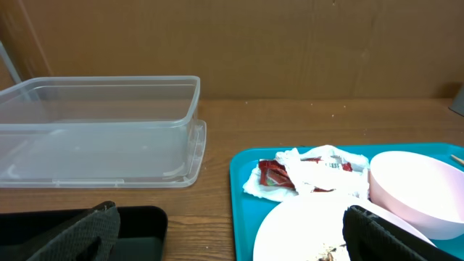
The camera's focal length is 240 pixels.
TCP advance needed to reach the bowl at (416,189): 18.1 cm
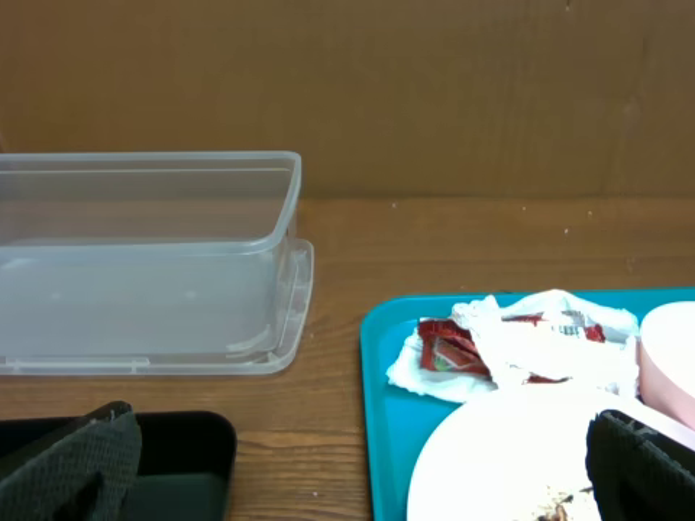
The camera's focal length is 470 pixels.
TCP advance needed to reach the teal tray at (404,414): 15.8 cm
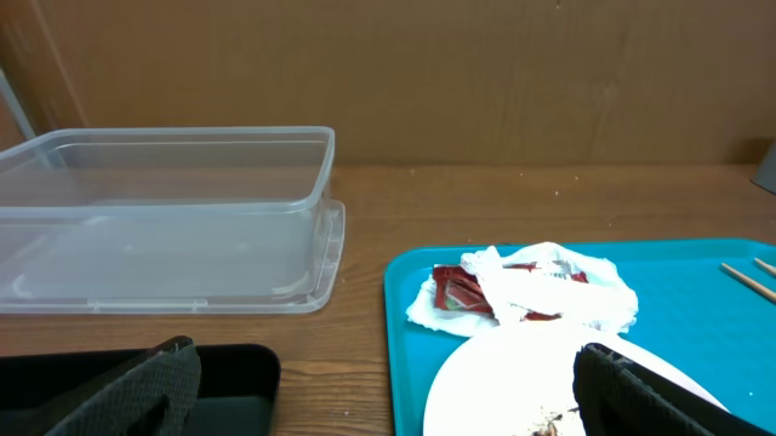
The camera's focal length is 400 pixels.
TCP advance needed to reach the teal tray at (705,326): 18.0 cm
